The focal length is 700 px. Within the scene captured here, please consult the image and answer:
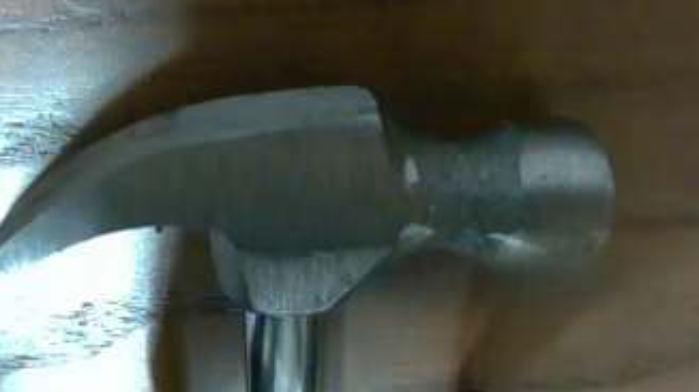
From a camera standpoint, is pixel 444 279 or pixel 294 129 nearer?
pixel 294 129

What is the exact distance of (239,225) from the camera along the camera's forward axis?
6.6 cm

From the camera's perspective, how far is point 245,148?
65mm

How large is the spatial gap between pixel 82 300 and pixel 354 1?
0.051m

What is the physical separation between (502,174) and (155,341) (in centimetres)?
5.2

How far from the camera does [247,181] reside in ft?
0.214

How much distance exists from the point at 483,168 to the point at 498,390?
4.4 cm

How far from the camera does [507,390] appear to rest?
0.099 metres

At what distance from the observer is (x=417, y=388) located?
3.85 inches

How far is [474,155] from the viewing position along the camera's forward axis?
0.069 m

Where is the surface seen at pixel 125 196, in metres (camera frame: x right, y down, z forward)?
(-0.022, 0.000, 0.066)

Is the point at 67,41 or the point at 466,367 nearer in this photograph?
the point at 67,41

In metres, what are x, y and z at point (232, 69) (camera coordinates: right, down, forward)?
(-0.013, -0.014, 0.075)

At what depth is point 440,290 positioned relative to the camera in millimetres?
90

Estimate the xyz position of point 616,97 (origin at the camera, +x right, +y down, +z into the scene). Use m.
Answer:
(0.029, -0.011, 0.079)

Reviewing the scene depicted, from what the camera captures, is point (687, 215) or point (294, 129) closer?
point (294, 129)

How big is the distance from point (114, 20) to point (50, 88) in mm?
11

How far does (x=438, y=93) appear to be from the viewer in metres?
0.077

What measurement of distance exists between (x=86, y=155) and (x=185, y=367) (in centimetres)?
3.7

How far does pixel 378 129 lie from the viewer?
6.5 centimetres

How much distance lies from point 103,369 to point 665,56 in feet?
0.262
